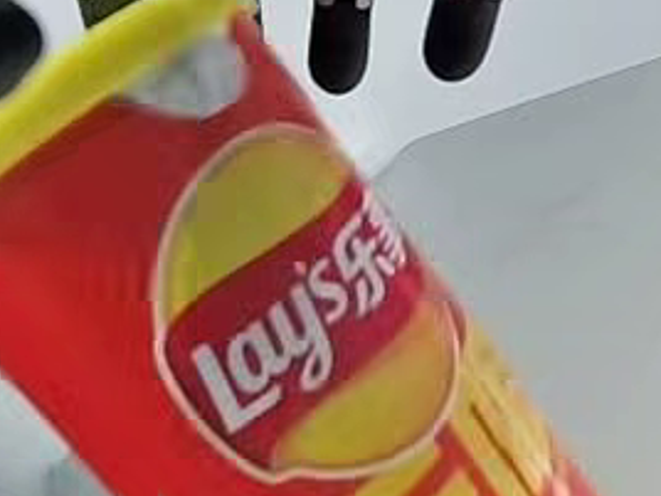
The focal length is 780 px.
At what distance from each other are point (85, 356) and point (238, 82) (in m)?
0.039

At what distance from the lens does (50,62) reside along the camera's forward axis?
8.8 cm

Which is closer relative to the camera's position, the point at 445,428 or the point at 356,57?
the point at 445,428

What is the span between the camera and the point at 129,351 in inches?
3.71

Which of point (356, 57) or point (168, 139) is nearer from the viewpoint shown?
point (168, 139)

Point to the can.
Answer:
(366, 479)

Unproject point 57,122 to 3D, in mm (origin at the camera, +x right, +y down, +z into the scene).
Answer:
(-32, -15, 89)

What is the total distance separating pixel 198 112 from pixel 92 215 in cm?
1.8

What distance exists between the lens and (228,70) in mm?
96

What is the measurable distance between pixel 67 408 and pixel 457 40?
0.108 metres

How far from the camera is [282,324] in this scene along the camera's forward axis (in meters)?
0.099

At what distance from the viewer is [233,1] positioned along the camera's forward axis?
98 mm

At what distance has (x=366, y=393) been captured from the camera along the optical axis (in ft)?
0.336

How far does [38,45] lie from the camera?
0.062 metres

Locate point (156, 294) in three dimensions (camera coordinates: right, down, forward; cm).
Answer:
(-2.1, 0.6, 9.4)

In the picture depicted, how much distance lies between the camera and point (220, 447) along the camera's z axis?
9.8 cm
